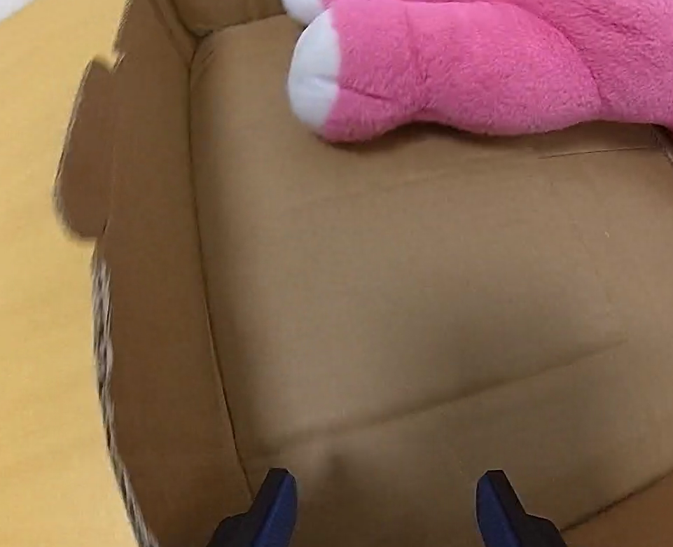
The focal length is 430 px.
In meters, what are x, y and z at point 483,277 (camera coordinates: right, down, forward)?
(0.062, 0.001, 0.177)

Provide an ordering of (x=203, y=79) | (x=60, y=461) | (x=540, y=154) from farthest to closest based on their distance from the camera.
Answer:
(x=203, y=79), (x=540, y=154), (x=60, y=461)

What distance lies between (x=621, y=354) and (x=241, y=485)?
6.75 inches

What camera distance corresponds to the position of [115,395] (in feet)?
0.315

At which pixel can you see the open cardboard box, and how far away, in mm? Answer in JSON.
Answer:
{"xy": [151, 318], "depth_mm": 129}

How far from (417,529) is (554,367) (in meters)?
0.088

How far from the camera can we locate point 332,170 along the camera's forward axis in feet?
0.666

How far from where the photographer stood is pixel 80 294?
197 mm

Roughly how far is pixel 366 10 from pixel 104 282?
5.84 inches

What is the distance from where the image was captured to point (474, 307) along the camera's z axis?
0.173 metres

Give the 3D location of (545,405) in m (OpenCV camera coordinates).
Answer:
(0.085, 0.051, 0.154)

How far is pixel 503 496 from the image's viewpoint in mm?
88

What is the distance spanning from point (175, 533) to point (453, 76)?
18.4 cm

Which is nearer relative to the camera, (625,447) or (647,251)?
(625,447)

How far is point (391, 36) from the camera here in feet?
0.520

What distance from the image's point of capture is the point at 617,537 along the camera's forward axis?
111 mm

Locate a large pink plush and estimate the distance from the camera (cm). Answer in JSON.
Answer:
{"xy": [540, 45], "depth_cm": 14.7}

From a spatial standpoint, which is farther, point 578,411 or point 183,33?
point 183,33

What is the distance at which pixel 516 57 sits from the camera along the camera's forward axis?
150 millimetres
